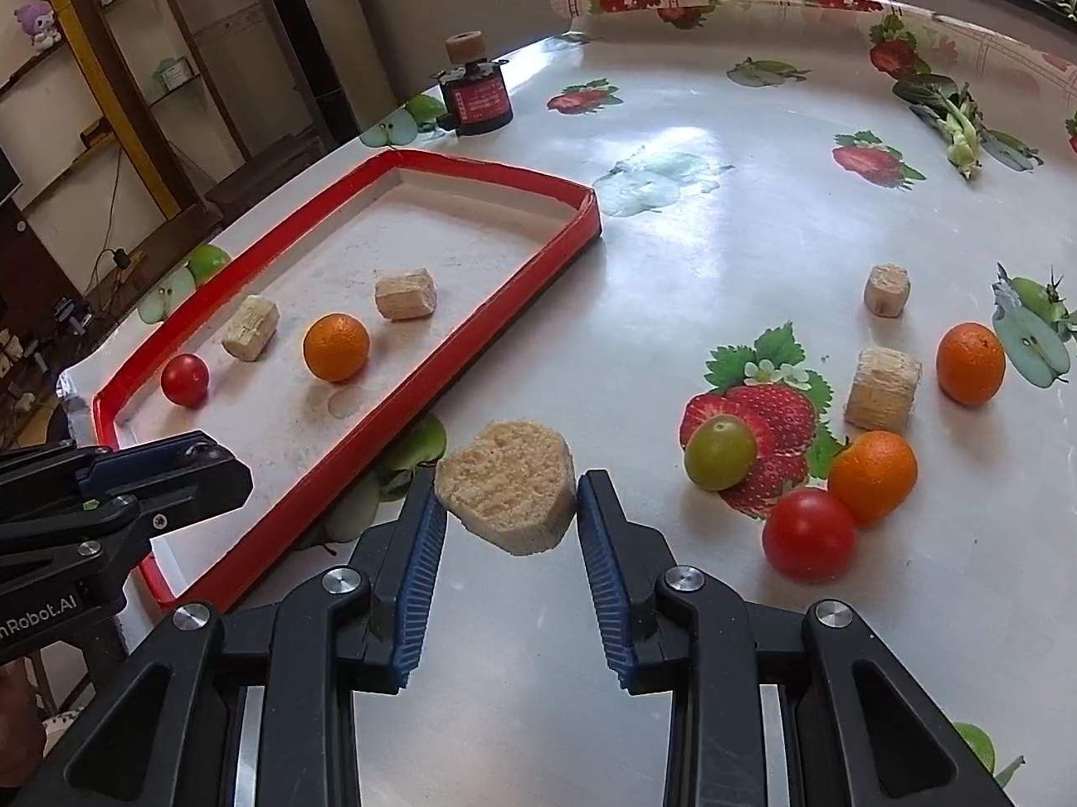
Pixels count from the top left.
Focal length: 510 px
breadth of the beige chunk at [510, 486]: 29 millimetres
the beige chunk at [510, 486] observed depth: 106 millimetres
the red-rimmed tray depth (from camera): 328 millimetres
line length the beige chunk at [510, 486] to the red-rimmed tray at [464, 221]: 251 millimetres
